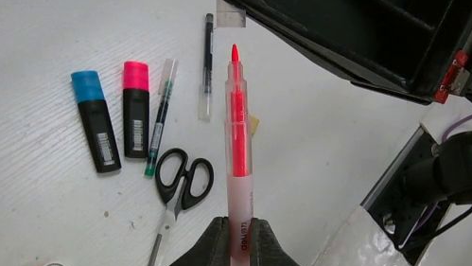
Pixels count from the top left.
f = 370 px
The depth of the scissors is 39.9 cm.
The span of the blue-capped highlighter along its longest direction is 10.5 cm.
Comparing how far the red pen and the blue-capped highlighter are from the camera, the farther is the blue-capped highlighter.
